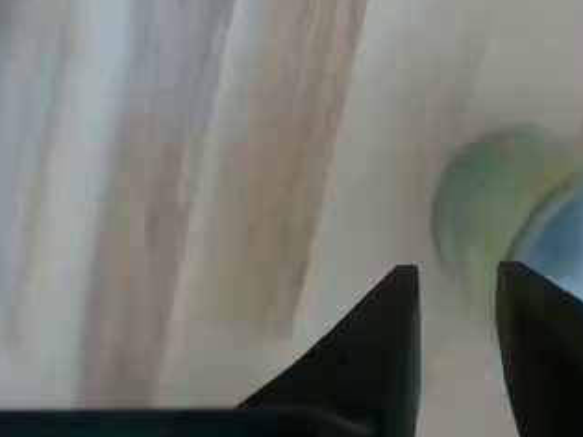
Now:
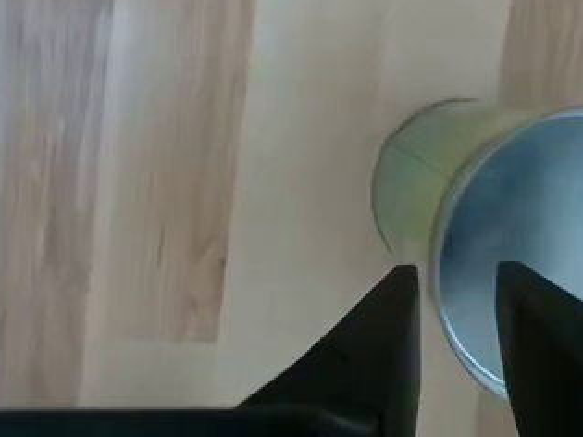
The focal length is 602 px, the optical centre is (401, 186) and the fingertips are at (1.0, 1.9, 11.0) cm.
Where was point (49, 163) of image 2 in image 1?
[157, 152]
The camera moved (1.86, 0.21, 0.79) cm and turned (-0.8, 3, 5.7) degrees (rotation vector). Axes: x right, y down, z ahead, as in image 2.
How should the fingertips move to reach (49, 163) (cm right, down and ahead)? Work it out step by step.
Same point in image 1: (157, 152)
Lens distortion: small
Corrected for the turn = (157, 152) rotated by (0.8, -3, -5.7) degrees = (117, 169)
Disparity in x = 117 − 49 = 68 px
Pixels from centre = 117 − 401 = -284 px
Depth = (focal length × move right − pixels from centre × move ahead) / disparity = (602 × 1.86 − (-284) × 0.79) / 68 = (1119.72 − (-224.36)) / 68 = 1344.08 / 68 = 19.8 cm
Right of the camera ≈ -11.8 cm
Down from the camera ≈ -0.8 cm
Offset = (right, down, depth) − fingertips = (-11.8, -0.8, 19.8) − (1.0, 1.9, 11.0) = (-12.8, -2.7, 8.8) cm
Would the fingertips close on that exact spot? no
